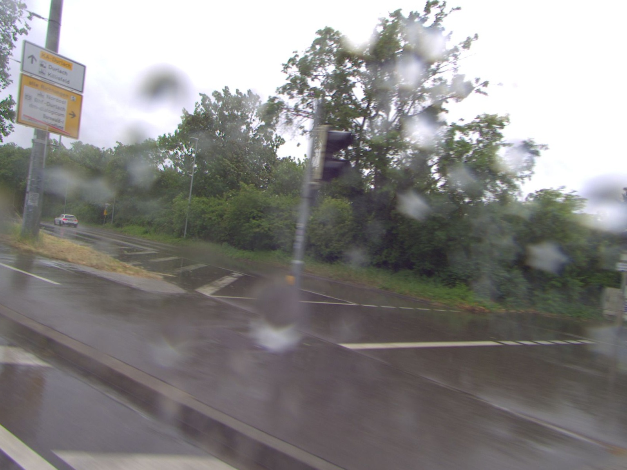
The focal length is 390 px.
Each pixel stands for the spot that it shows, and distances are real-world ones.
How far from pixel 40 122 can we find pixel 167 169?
37.9 m

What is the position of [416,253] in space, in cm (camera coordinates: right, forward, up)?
(475, 1798, -84)

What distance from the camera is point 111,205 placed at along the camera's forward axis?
2196 inches

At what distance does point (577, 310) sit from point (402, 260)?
7.20 metres

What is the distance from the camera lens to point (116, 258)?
14986mm

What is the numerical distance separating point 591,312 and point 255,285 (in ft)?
55.8

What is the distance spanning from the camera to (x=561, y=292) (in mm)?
15843

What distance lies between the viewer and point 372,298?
652 inches

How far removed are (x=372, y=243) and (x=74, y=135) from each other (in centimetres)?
1320

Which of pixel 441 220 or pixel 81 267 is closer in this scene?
pixel 81 267

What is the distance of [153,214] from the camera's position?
40.9 m

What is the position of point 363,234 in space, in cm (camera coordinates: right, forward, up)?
(248, 1938, 2)

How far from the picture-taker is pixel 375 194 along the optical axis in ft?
66.8

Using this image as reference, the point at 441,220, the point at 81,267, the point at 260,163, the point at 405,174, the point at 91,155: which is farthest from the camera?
the point at 260,163

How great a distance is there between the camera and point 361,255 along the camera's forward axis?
19.3 metres

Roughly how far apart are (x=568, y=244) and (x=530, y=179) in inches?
129

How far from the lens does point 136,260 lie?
15385 millimetres

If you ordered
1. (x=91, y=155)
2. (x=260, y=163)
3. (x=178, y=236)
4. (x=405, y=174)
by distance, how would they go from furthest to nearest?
(x=260, y=163) > (x=178, y=236) > (x=405, y=174) > (x=91, y=155)

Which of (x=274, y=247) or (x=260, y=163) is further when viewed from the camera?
(x=260, y=163)

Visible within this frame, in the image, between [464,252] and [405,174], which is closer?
[464,252]

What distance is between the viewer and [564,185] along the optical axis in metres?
15.6

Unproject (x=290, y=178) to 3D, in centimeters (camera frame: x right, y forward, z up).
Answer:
(-198, 3339, 468)

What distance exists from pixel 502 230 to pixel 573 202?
10.1 feet
